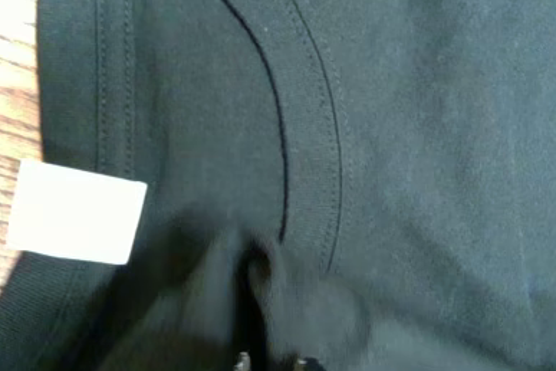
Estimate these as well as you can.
I'm wondering whether the small white tag seen at x=76, y=207 is less wide than 2 centimeters. Return a boolean.
False
Could you estimate how far the black fabric seen at x=418, y=128 is from the camera? Reply in plain English.
16.8 centimeters or so.
I'd like the distance from the camera to the small white tag seen at x=76, y=207. Reply in plain English.
The small white tag seen at x=76, y=207 sits about 14.2 centimeters away.
